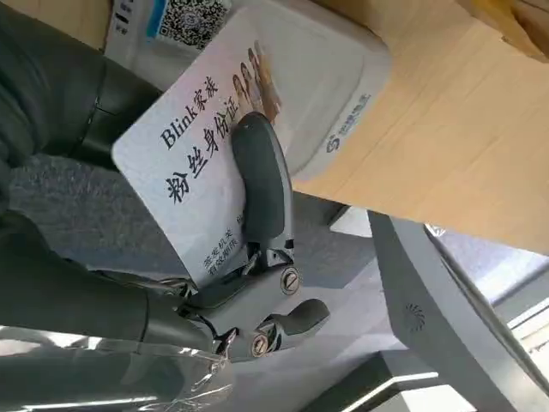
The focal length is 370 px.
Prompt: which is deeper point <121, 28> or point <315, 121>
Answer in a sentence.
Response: Depth comparison of point <121, 28> and point <315, 121>: the farther is point <315, 121>.

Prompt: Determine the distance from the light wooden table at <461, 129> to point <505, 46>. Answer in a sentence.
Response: The light wooden table at <461, 129> and point <505, 46> are 6.0 cm apart.

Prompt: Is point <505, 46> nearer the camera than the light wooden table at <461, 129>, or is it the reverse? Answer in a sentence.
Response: Of point <505, 46> and the light wooden table at <461, 129>, the camera is closer to point <505, 46>.

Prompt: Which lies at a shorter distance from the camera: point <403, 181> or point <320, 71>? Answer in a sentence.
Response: Of point <403, 181> and point <320, 71>, the one in front from the camera's view is point <320, 71>.

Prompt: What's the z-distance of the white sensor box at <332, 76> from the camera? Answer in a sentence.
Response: The camera's distance to the white sensor box at <332, 76> comes out to 17.5 cm.

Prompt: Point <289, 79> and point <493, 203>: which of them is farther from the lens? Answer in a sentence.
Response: Ranking point <289, 79> and point <493, 203> by depth, the farther comes out as point <493, 203>.

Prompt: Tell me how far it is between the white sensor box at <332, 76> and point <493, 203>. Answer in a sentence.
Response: The distance separating the white sensor box at <332, 76> and point <493, 203> is roughly 27.5 cm.

